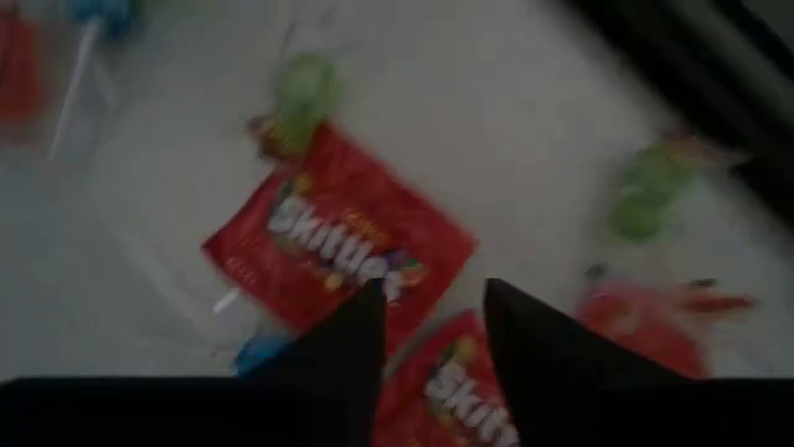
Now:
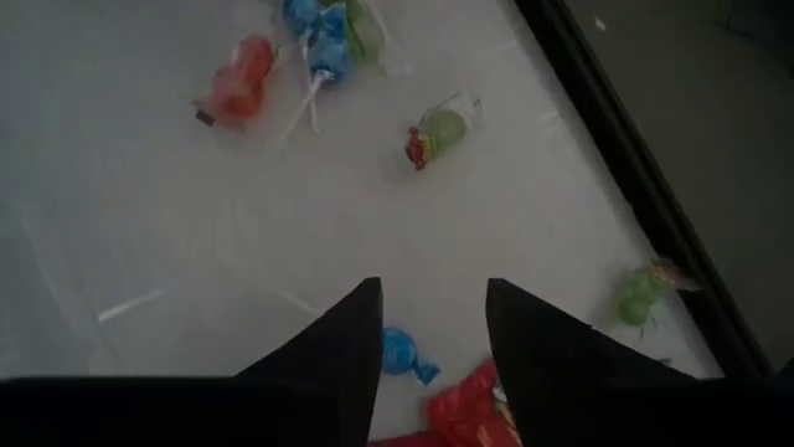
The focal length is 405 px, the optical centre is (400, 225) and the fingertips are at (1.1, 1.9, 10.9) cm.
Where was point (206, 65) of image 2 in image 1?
out of view
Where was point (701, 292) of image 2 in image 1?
[757, 161]
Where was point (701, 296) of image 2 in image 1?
[763, 166]
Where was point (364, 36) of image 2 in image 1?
out of view
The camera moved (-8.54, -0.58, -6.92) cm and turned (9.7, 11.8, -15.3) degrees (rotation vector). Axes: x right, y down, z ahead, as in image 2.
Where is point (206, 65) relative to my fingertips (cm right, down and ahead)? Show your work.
Match in image 1: out of view, so can't triangulate
Depth ≈ 20.5 cm
Right of the camera = (x - centre x) × depth / focal length = (206 - 400) × 20.5 / 405 = -9.8 cm
Down from the camera = (y - centre y) × depth / focal length = (65 - 225) × 20.5 / 405 = -8.1 cm
From the fingertips = (right, down, depth) - fingertips = (-9.8, -8.1, 20.5) - (1.1, 1.9, 10.9) = (-10.9, -10.0, 9.6) cm
Is that point where the fingertips would close? no
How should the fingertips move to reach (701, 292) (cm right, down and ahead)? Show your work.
Match in image 1: (757, 161)
Lens distortion: small
With the camera's turn undone = (757, 161) rotated by (-9.7, -11.8, 15.3) degrees = (627, 307)
Shift in x = 627 - 701 = -74 px
Pixels from centre = 627 - 400 = 227 px
Depth = (focal length × move right - pixels from centre × move ahead) / shift = (405 × (-8.54) - 227 × (-6.92)) / (-74) = (-3458.7 - (-1570.84)) / (-74) = -1887.86 / (-74) = 25.5 cm
Right of the camera ≈ 19.2 cm
Down from the camera ≈ 4.3 cm
From the fingertips = (right, down, depth) - fingertips = (19.2, 4.3, 25.5) - (1.1, 1.9, 10.9) = (18.1, 2.4, 14.6) cm
Is that point where the fingertips would close? no
